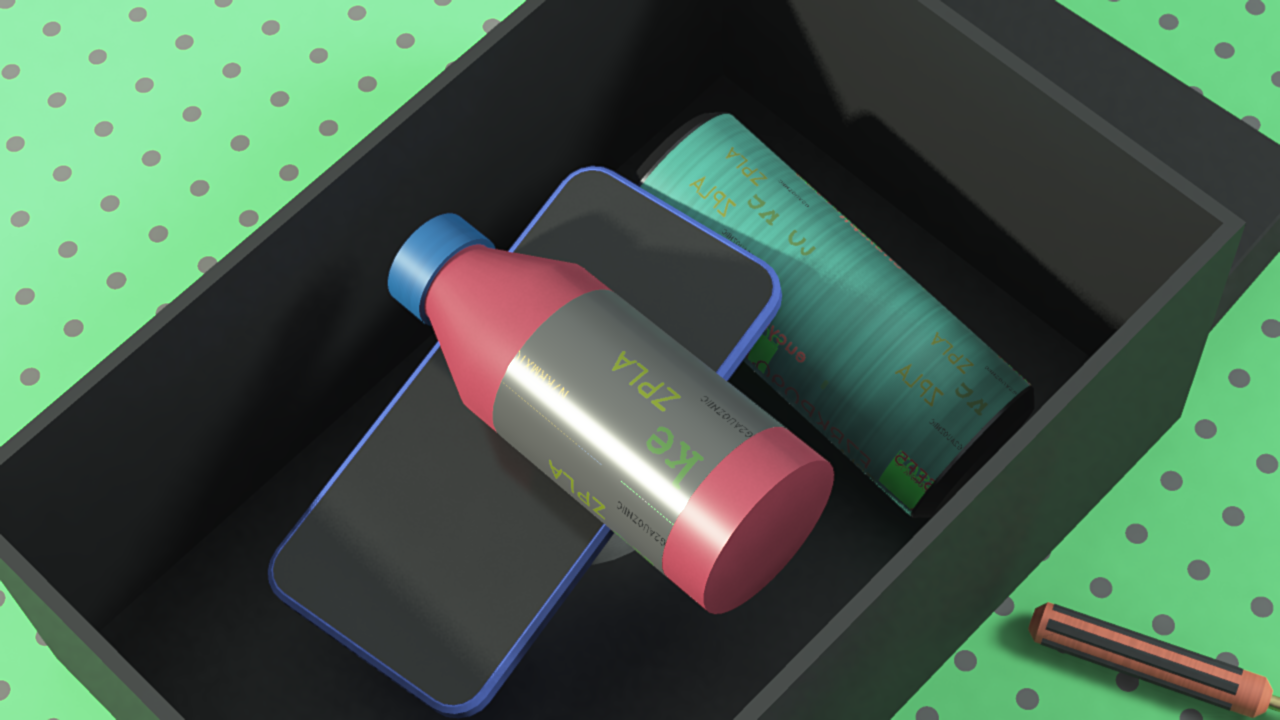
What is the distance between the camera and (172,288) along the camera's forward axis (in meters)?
0.82

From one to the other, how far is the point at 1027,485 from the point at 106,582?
0.28 meters

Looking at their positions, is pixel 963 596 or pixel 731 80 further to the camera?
pixel 731 80

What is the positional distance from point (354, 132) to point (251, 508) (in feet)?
0.47

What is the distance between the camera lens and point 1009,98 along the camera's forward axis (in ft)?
2.33

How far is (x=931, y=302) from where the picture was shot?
0.73m

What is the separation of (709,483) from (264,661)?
188mm

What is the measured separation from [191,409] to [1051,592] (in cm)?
26.6

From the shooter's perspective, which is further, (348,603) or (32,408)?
(32,408)

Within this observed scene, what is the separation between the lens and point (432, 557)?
69.3 centimetres

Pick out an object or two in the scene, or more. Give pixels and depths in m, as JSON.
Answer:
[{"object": "screwdriver", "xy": [1152, 660], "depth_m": 0.726}, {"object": "can", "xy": [847, 322], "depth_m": 0.718}]

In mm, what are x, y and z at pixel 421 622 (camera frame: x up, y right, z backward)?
(-74, -61, -686)

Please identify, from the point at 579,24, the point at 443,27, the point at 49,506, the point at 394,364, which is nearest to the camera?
the point at 49,506

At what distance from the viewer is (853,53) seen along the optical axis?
2.503 ft

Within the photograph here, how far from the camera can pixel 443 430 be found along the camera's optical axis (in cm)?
70.8

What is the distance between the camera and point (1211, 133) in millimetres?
782

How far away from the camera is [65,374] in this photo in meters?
0.80

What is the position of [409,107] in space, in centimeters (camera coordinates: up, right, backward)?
(7.2, -6.6, -70.2)
